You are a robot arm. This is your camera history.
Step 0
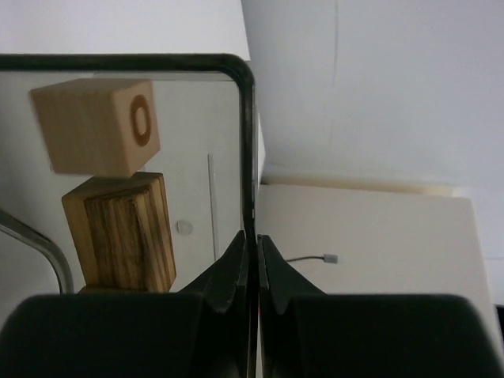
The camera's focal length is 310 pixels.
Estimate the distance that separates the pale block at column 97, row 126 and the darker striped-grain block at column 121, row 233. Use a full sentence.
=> The vector from the pale block at column 97, row 126 to the darker striped-grain block at column 121, row 233 has a length of 4.3 cm.
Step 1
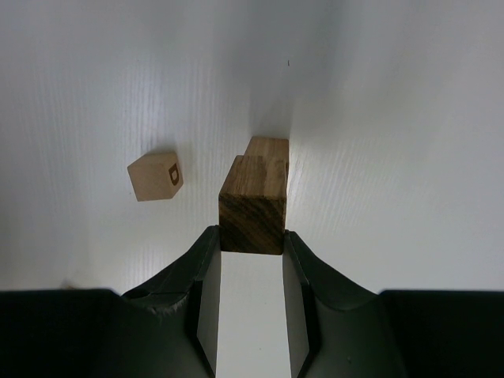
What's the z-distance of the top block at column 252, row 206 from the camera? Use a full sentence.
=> The depth of the top block at column 252, row 206 is 13.4 cm.
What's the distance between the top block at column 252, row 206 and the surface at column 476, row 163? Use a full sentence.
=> The top block at column 252, row 206 and the surface at column 476, row 163 sit about 20.4 cm from each other.
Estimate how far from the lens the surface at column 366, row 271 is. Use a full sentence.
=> The distance between the lens and the surface at column 366, row 271 is 28.8 cm.
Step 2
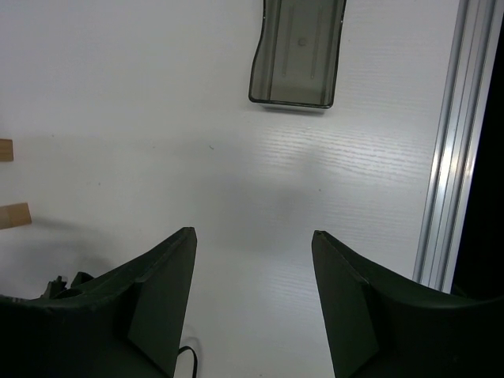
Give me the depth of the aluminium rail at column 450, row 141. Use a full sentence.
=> The aluminium rail at column 450, row 141 lies at roughly 33.1 cm from the camera.
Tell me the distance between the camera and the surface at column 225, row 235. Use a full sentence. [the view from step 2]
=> The depth of the surface at column 225, row 235 is 38.4 cm.
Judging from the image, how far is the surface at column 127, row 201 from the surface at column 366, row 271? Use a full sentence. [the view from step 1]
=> distance from the surface at column 127, row 201 to the surface at column 366, row 271 is roughly 22.9 cm
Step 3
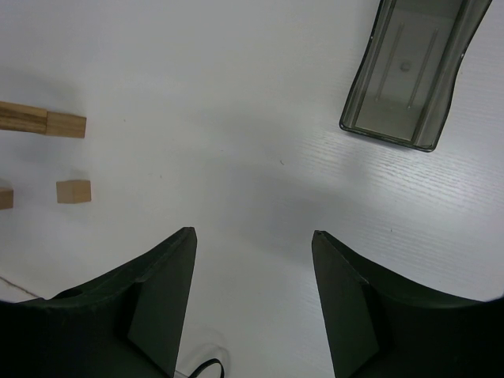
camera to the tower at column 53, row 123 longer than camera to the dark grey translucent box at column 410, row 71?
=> Yep
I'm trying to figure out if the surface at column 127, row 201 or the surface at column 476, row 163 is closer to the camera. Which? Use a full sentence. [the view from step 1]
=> Of the surface at column 127, row 201 and the surface at column 476, row 163, nearest the camera position is the surface at column 476, row 163.
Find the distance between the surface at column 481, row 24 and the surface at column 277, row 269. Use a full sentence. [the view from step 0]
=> The straight-line distance between the surface at column 481, row 24 and the surface at column 277, row 269 is 58.5 cm.
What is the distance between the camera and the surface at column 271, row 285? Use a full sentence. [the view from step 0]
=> The surface at column 271, row 285 lies at roughly 8.0 cm from the camera.
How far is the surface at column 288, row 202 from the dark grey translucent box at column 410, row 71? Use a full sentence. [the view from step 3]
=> The 3D distance between the surface at column 288, row 202 and the dark grey translucent box at column 410, row 71 comes to 18.3 cm.
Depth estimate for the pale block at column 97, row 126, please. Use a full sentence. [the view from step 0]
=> As far as I can tell, the pale block at column 97, row 126 is 10.7 cm from the camera.
